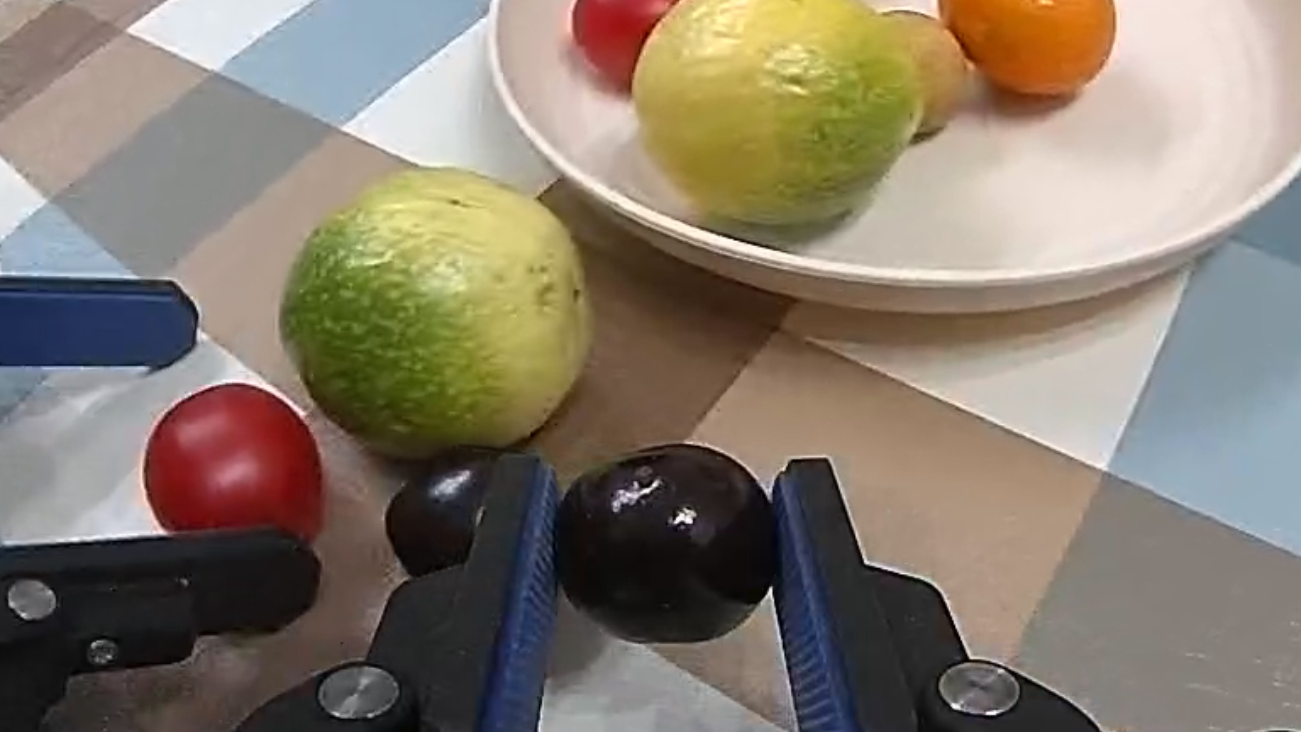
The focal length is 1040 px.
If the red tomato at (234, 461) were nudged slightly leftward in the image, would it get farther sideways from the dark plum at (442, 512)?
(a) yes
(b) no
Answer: a
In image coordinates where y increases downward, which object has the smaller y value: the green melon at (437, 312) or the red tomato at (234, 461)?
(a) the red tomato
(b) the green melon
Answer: b
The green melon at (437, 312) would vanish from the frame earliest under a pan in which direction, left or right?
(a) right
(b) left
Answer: a
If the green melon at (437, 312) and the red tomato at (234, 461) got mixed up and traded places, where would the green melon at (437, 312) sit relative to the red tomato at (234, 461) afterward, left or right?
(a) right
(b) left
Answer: b
